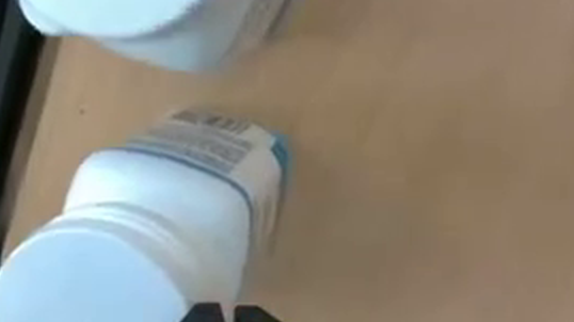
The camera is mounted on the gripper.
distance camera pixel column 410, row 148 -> 17.9 cm
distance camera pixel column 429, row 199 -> 18.2 cm
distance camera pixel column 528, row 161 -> 17.6 cm
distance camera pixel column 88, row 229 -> 11.3 cm
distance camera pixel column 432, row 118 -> 17.7 cm
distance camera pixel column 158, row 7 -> 9.7 cm
